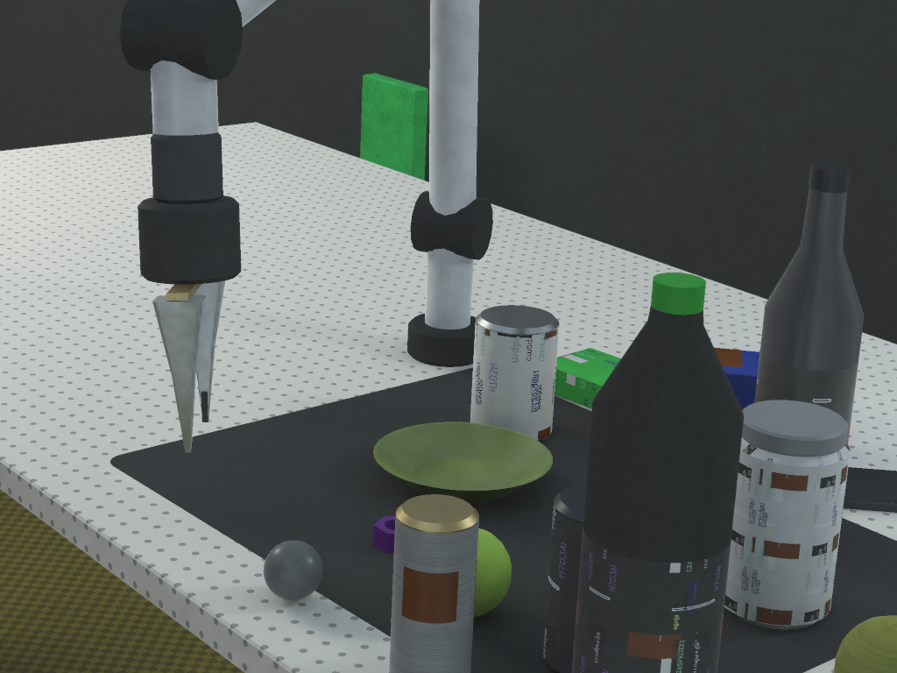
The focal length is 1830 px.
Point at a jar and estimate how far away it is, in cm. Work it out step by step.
Position in the image: (787, 513)
Edges: (778, 628), (798, 401)
Size in pixels = sqrt((798 - 778)^2 + (628 - 401)^2) = 228 px
Real size ≈ 16.3 cm
Depth = focal length * real size / size in pixels = 1830 * 16.3 / 228 = 130.8 cm
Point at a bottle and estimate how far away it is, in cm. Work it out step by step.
Position in the image: (660, 498)
Edges: (587, 469), (737, 481)
Size in pixels = sqrt((737 - 587)^2 + (481 - 469)^2) = 150 px
Real size ≈ 8.7 cm
Depth = focal length * real size / size in pixels = 1830 * 8.7 / 150 = 106.1 cm
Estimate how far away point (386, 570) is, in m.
1.375
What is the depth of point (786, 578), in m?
1.294
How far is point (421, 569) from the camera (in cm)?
114.5
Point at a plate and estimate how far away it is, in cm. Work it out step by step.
Position in the image: (462, 459)
Edges: (375, 446), (543, 474)
Size in pixels = sqrt((543 - 375)^2 + (474 - 446)^2) = 170 px
Real size ≈ 14.5 cm
Depth = focal length * real size / size in pixels = 1830 * 14.5 / 170 = 156.1 cm
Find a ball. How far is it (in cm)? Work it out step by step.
Position in the image: (293, 570)
Edges: (264, 570), (322, 570)
Size in pixels = 322 - 264 = 58 px
Real size ≈ 4.2 cm
Depth = focal length * real size / size in pixels = 1830 * 4.2 / 58 = 132.5 cm
